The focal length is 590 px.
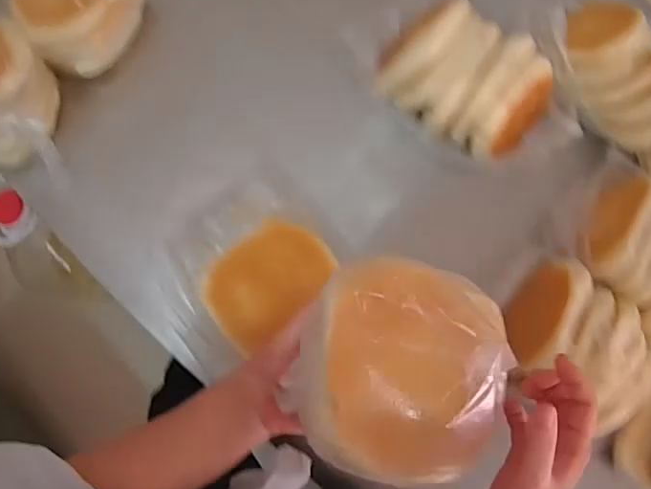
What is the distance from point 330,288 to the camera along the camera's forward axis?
1.277 ft

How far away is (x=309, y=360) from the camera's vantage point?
39.5 centimetres

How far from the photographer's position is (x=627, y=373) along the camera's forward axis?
529mm

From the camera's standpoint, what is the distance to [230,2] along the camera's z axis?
653 mm

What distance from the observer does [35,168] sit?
62.0 centimetres

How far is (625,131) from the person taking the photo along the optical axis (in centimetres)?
63.6

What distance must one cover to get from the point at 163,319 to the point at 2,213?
1.700 feet

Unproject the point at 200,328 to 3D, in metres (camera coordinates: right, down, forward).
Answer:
(-0.127, 0.084, 0.581)

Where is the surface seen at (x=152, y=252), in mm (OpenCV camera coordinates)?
(-182, 7, 600)

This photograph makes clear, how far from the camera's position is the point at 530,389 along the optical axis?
1.386 feet

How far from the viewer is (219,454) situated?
43.0 cm

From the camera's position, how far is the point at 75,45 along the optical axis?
0.57 meters

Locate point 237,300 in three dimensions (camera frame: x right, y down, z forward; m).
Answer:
(-0.089, 0.056, 0.581)
